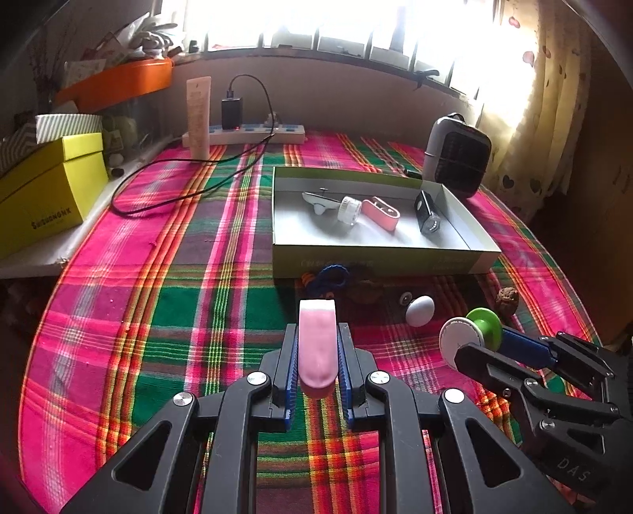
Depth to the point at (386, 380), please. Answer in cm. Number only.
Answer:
7.6
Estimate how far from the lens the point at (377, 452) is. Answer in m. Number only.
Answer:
0.111
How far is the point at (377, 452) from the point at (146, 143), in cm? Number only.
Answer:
64.1
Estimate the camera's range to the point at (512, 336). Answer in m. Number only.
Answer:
0.113
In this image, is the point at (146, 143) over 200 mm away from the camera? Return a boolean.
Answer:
True
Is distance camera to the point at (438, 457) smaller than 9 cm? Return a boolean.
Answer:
True
